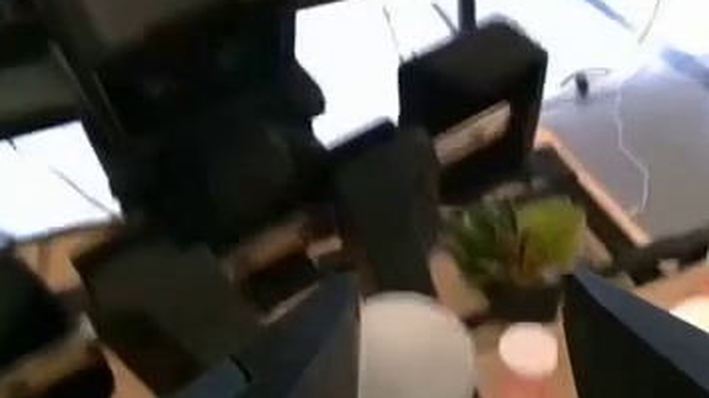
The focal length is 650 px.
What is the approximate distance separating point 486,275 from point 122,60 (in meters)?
0.398

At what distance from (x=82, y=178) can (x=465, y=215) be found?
506 millimetres

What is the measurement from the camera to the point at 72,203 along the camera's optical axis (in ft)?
2.537

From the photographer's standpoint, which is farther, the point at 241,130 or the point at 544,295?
the point at 544,295

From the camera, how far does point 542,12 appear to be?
2768mm

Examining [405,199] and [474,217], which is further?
[474,217]

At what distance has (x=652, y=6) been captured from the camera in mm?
2704

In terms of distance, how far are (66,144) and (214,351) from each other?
797 millimetres

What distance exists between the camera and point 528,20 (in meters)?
2.735

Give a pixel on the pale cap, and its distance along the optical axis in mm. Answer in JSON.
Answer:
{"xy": [413, 357], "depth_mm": 115}

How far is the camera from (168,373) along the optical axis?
164 mm

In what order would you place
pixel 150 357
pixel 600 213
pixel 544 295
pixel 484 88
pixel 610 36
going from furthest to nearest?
1. pixel 610 36
2. pixel 600 213
3. pixel 544 295
4. pixel 484 88
5. pixel 150 357

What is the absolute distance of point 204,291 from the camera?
156 millimetres

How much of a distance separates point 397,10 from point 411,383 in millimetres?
2909

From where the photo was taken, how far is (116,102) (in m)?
0.157

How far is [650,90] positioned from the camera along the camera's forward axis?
7.402ft

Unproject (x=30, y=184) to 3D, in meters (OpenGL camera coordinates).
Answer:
(-0.389, 0.019, -0.814)

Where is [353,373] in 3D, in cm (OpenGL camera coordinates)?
(0.0, -2.5, -9.5)
